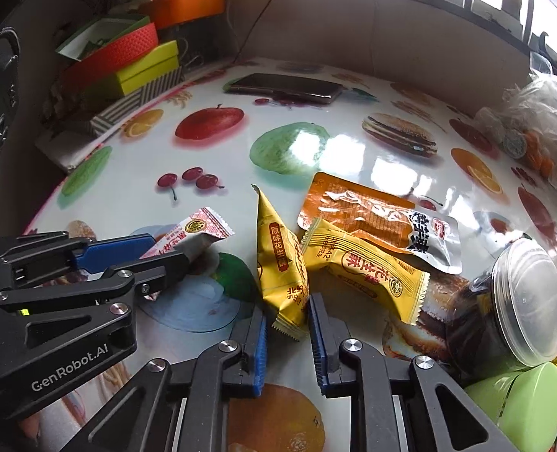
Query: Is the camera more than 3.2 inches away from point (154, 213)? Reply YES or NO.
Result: YES
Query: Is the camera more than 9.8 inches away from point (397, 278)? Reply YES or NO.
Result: NO
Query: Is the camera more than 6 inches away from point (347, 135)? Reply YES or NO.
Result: YES
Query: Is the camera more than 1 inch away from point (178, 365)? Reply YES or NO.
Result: YES
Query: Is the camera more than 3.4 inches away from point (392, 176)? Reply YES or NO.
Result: YES
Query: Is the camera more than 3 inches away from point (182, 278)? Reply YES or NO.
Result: YES
